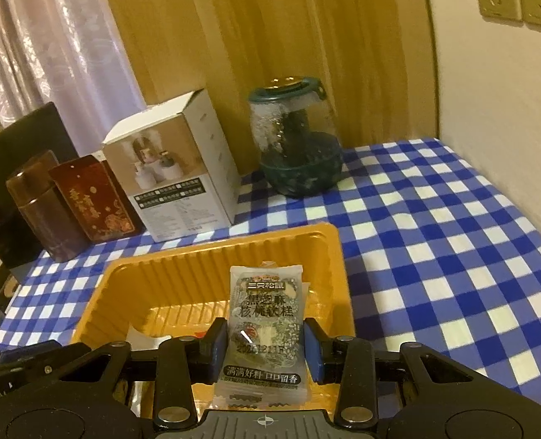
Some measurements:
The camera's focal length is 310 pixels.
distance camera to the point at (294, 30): 42.2 centimeters
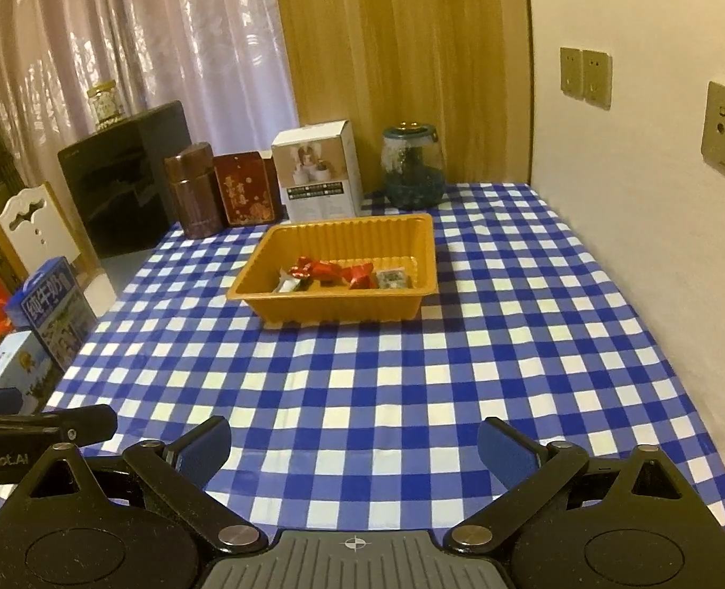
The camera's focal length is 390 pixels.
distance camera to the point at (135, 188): 92.9 centimeters
